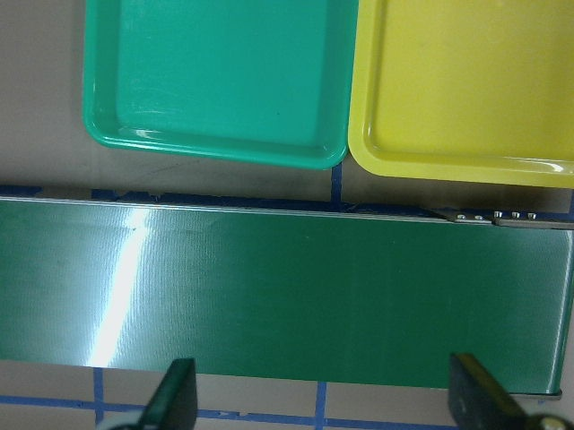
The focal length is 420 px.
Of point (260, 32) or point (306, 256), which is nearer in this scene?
point (306, 256)

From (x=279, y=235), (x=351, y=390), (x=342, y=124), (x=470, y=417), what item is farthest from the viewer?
(x=351, y=390)

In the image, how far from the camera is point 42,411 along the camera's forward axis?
46.9cm

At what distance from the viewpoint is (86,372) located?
458mm

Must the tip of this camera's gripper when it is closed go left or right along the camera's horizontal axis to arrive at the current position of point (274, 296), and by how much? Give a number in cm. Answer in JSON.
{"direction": "left", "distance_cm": 2.4}

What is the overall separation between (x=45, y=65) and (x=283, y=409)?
43.0 centimetres

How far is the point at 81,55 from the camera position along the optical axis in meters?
0.403

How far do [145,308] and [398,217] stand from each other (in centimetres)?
23.1

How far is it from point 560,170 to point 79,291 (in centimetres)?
44.7

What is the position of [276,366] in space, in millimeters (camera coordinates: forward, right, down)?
(367, -11, 134)

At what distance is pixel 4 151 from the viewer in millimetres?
421

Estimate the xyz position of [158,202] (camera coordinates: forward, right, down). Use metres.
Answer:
(0.419, -0.131, -0.013)

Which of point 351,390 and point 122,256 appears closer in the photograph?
point 122,256

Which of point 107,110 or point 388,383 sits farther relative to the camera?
point 107,110

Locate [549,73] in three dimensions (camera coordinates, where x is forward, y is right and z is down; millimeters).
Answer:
(386, 243, -133)

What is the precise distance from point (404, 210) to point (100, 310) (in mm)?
297

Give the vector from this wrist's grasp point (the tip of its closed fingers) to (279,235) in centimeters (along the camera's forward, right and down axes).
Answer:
(18.9, -2.0, -4.1)

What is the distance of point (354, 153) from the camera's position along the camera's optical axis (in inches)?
14.90

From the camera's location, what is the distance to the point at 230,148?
39.0 centimetres

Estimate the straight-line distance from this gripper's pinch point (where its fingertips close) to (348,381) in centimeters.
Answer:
22.7

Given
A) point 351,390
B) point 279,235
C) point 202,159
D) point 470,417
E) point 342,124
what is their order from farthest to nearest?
point 351,390 > point 202,159 > point 342,124 > point 279,235 > point 470,417

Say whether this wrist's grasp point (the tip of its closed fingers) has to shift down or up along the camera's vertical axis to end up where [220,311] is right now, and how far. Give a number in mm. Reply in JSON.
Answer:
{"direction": "down", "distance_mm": 26}

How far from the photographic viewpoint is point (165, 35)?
394mm

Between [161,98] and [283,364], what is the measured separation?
27.4 cm

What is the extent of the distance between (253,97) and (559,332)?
342 mm

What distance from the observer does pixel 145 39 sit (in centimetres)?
39.5

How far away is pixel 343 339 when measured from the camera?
0.361 metres
